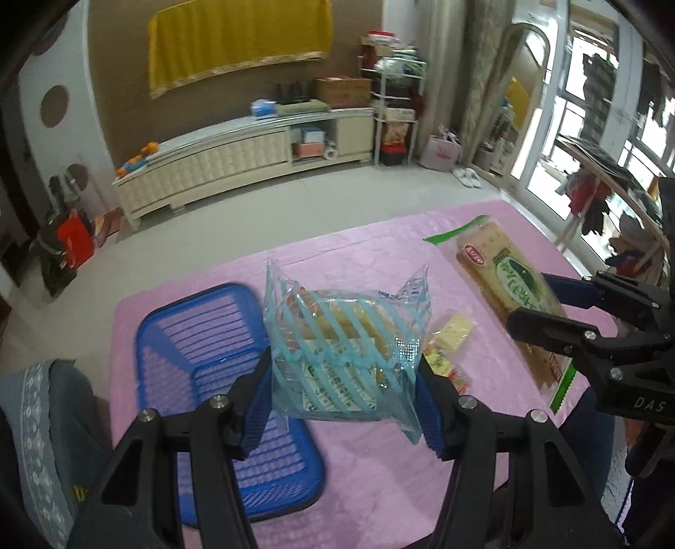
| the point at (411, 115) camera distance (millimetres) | 1467 |
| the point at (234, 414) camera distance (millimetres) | 70 |
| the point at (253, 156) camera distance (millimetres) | 1368 |
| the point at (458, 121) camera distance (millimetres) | 1639 |
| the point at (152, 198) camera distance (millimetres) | 1214 |
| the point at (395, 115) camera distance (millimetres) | 1445 |
